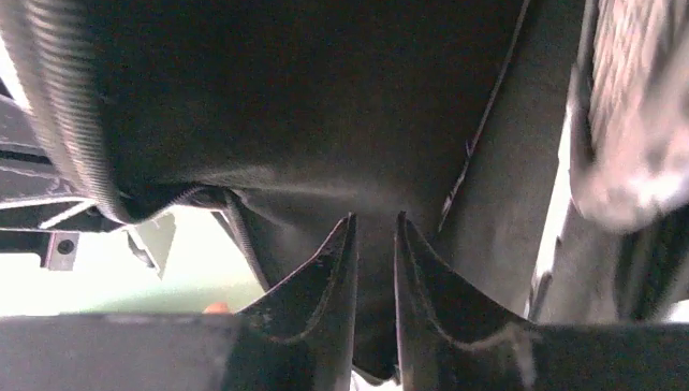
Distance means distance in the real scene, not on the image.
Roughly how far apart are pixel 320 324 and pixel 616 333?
0.143 feet

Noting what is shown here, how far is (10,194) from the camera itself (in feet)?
0.45

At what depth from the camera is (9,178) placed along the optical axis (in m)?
0.14

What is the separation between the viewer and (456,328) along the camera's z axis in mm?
67

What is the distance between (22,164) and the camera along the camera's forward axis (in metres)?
0.14

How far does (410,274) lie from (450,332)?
3.5 centimetres

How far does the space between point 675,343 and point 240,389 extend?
0.109 ft

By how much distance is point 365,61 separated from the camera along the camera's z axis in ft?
0.49

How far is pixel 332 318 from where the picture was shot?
0.263 feet

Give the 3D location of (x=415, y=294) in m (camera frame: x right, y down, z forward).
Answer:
(0.014, 0.019, 0.089)

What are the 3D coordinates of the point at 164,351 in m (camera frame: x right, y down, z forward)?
(-0.012, 0.011, 0.034)

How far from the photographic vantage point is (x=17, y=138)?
137mm

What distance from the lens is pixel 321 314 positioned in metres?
0.07

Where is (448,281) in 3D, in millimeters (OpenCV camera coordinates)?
(21, 17, 91)

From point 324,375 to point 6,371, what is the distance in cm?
4.3

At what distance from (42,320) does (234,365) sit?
1.4 cm

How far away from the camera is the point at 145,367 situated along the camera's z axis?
0.03 m

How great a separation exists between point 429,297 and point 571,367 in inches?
2.09
